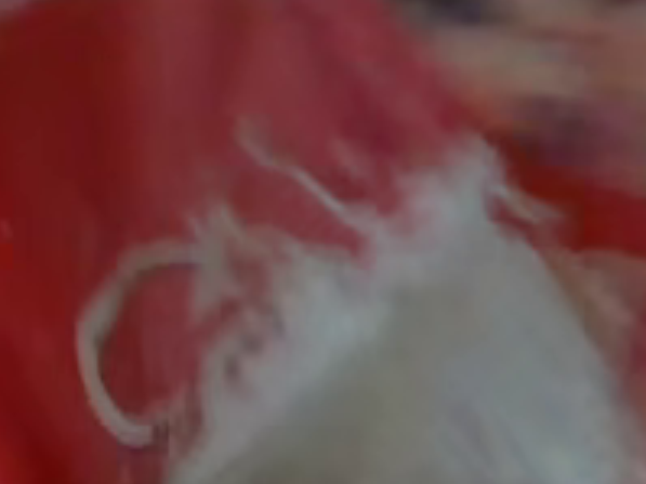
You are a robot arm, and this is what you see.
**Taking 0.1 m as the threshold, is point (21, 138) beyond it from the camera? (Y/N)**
N

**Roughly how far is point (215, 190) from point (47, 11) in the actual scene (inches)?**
Roughly 0.8 in.

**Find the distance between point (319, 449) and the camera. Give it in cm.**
Roughly 8.7 cm from the viewpoint.

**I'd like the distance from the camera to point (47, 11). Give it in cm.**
Its depth is about 8.2 cm.

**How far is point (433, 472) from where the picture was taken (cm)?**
9.3 cm or so.

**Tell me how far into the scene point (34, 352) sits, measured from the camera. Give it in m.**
Roughly 0.074 m from the viewpoint.

